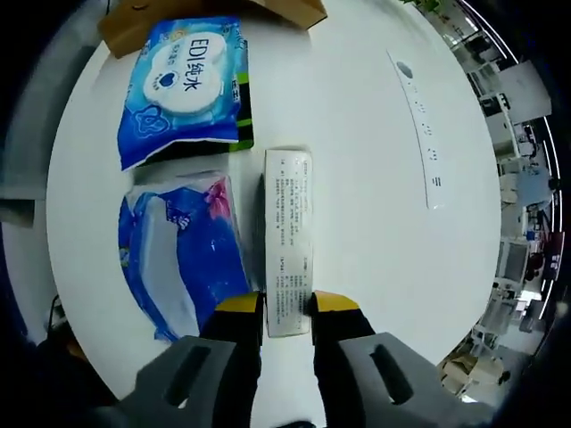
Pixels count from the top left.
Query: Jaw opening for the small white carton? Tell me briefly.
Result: I'd put it at 2.5 centimeters.
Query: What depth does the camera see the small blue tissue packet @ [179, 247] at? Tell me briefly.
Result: The camera is 9.6 centimeters from the small blue tissue packet @ [179, 247].
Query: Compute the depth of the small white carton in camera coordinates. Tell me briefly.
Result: Depth: 10.0 centimeters.
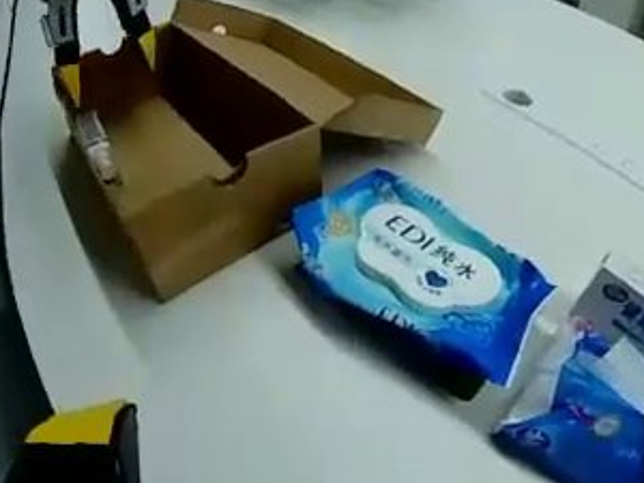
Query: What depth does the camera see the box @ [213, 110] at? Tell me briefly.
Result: The camera is 42.9 centimeters from the box @ [213, 110].
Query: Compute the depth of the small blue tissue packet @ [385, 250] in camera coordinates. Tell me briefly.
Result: Depth: 30.7 centimeters.
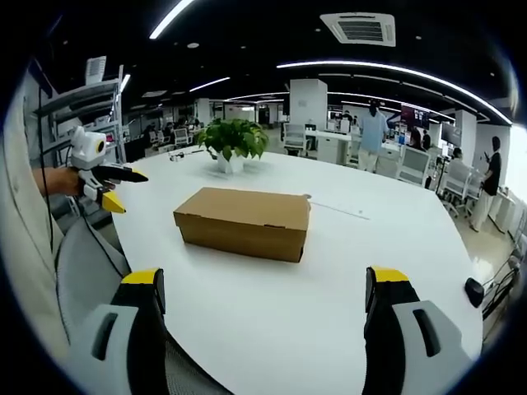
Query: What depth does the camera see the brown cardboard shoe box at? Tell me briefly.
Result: The camera is 33.2 centimeters from the brown cardboard shoe box.
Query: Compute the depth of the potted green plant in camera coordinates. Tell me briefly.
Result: Depth: 80.0 centimeters.
